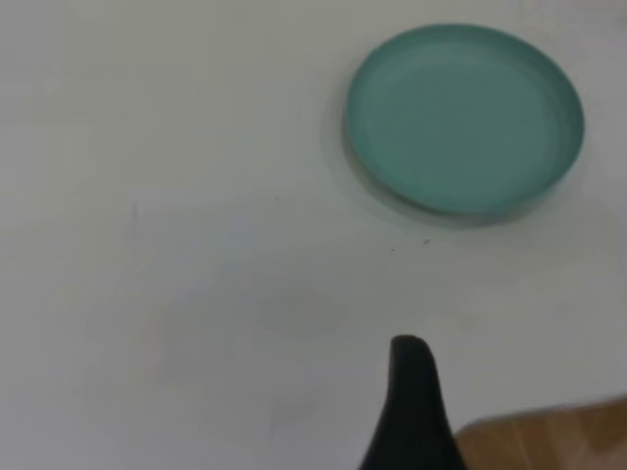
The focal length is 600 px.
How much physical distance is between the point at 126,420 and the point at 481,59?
427 millimetres

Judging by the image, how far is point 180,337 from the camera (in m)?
0.44

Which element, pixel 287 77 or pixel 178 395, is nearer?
pixel 178 395

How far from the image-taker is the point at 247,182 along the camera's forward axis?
0.50 metres

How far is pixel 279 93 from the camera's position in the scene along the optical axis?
543 mm

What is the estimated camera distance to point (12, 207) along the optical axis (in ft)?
1.61

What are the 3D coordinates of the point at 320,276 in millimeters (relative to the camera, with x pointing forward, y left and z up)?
(462, 0, -27)

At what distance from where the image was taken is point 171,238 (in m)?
0.48

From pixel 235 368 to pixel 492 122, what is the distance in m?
0.30

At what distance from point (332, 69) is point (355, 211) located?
153 millimetres

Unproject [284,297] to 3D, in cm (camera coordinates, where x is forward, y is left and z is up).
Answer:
(45.5, 2.7, -4.2)

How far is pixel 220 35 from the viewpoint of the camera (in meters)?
0.57

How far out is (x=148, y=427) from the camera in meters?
0.41

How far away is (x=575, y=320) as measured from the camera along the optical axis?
1.458 feet

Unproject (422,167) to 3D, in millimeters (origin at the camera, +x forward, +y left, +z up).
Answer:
(505, -86, 63)

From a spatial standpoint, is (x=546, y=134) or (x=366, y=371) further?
(x=546, y=134)

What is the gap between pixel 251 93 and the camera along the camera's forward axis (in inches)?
21.41

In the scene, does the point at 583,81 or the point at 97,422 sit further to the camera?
the point at 583,81

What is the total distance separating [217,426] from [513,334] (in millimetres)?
222

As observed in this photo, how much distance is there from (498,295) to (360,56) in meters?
0.26

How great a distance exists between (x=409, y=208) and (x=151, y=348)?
0.748 ft
